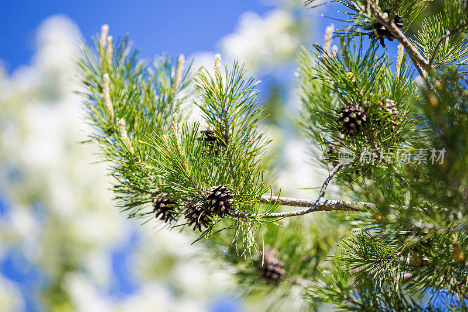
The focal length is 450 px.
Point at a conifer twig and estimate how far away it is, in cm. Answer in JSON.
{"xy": [309, 204], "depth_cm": 52.5}
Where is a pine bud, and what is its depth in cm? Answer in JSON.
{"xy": [107, 95], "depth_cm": 59.4}
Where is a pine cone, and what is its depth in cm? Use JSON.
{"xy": [384, 30], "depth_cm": 49.5}
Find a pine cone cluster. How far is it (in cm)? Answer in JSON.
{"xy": [210, 207], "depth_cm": 48.1}
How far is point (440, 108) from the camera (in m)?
0.386
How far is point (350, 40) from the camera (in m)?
0.525
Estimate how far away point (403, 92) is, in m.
0.539
